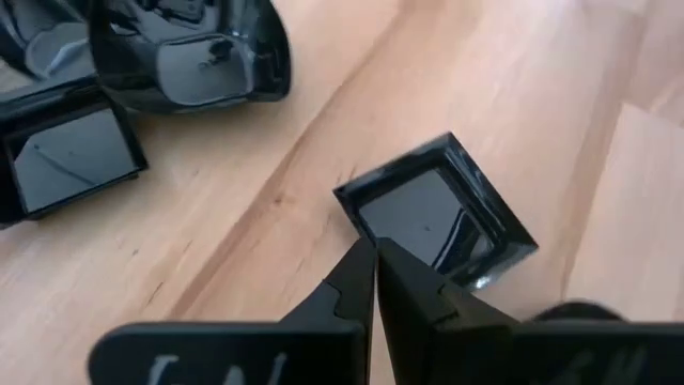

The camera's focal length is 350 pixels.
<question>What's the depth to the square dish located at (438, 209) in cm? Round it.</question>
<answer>The depth is 16 cm.</answer>
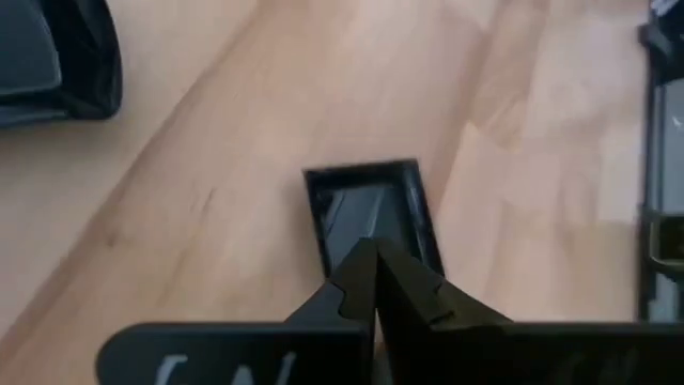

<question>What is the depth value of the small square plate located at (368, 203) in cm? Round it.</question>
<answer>Somewhere near 17 cm.</answer>
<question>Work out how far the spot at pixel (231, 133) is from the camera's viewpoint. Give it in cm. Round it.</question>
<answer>Depth: 15 cm.</answer>
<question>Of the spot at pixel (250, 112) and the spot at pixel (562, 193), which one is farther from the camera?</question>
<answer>I'd go with the spot at pixel (562, 193).</answer>
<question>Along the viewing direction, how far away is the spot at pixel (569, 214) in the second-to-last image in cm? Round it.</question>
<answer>Roughly 17 cm.</answer>
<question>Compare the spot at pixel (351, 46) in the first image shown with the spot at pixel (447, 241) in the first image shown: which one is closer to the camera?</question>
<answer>The spot at pixel (447, 241) in the first image shown sits closer.</answer>
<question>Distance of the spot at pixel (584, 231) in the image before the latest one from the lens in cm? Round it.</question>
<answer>The camera is 16 cm from the spot at pixel (584, 231) in the image before the latest one.</answer>
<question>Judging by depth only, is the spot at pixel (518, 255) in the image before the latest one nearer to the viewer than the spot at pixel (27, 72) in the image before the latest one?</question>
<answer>yes</answer>
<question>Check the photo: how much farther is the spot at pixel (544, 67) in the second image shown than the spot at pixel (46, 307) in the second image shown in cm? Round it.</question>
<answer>The spot at pixel (544, 67) in the second image shown is 16 cm farther back.</answer>
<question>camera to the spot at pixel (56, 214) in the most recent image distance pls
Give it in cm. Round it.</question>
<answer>Estimated at 12 cm.</answer>
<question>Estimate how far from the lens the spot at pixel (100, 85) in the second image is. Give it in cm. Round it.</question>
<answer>That's 12 cm.</answer>
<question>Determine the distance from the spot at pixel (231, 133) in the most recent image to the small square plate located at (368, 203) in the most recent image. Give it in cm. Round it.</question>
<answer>I'd say 7 cm.</answer>
